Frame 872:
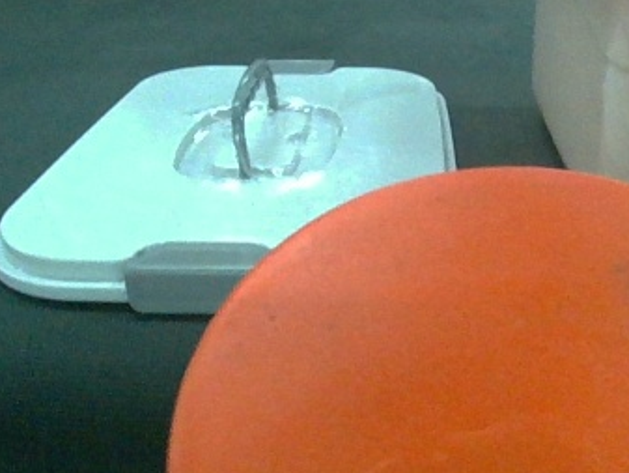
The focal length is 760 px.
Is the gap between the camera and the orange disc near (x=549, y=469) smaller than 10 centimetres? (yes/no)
Yes.
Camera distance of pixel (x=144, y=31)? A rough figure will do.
87 centimetres.
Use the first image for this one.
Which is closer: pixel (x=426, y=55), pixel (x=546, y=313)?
Pixel (x=546, y=313).
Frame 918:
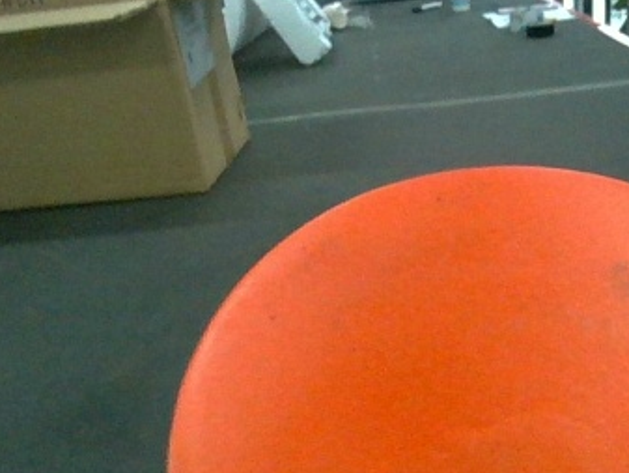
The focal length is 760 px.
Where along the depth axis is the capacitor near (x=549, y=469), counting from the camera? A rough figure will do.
6 centimetres.
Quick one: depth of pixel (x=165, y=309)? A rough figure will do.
75 centimetres.
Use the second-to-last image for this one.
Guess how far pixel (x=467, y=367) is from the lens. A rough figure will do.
7 centimetres.
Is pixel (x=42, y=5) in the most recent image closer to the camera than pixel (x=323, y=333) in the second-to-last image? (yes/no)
No.
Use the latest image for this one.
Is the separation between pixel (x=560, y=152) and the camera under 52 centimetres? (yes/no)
No.
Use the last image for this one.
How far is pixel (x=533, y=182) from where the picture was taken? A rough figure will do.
8 centimetres.
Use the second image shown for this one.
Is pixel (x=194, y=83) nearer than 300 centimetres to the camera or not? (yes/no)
Yes.
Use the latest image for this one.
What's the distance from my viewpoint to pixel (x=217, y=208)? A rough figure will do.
100 centimetres.
